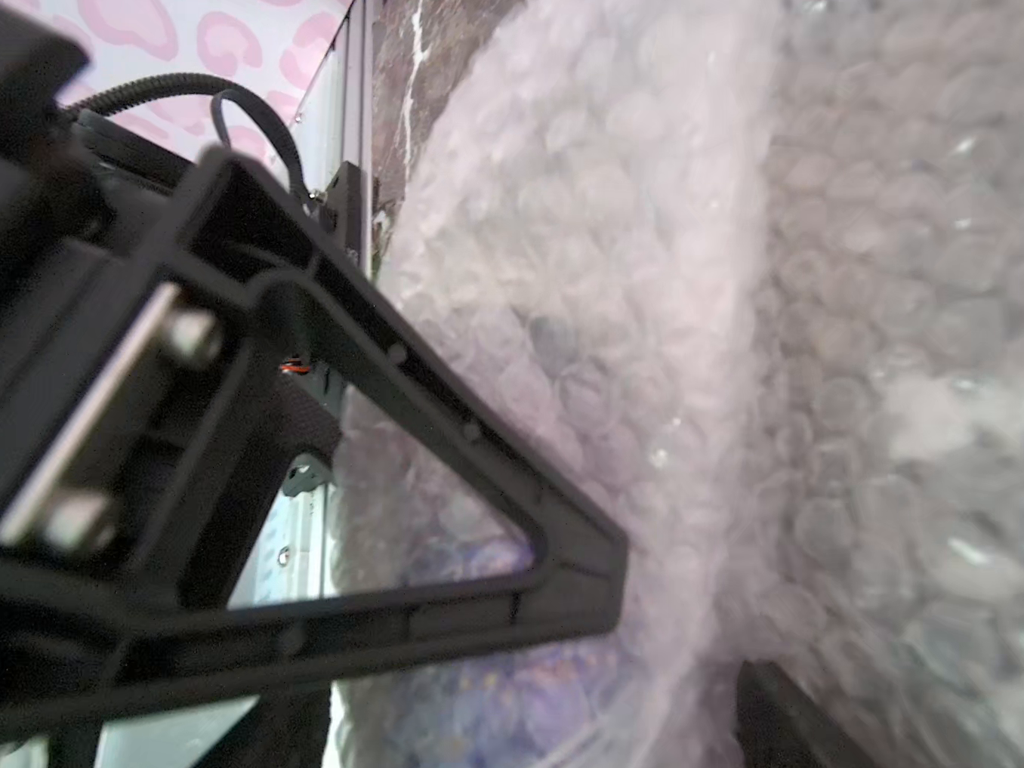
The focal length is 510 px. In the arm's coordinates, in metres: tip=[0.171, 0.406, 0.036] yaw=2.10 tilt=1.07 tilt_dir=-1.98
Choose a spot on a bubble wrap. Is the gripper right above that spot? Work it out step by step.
Bubble wrap: pixel (831, 229)
Where the gripper would land: (643, 666)
Error right in the picture ~ 0.052 m
Error up in the picture ~ 0.085 m
Picture right, in the arm's axes = (cos(yaw), sin(yaw)) = (cos(2.10), sin(2.10)) = (-0.505, 0.863)
Picture up, in the arm's axes = (-sin(yaw), cos(yaw)) = (-0.863, -0.505)
Move = error right * picture right + error up * picture up = 0.052 * (-0.505, 0.863) + 0.085 * (-0.863, -0.505) = (-0.100, 0.002) m
Goal = tip + move = (0.171, 0.406) + (-0.100, 0.002) = (0.071, 0.408) m
Distance to move = sqrt((-0.100)**2 + 0.002**2) = 0.100 m
Lined up (within 0.02 m)? 0.100 >= 0.02, so no
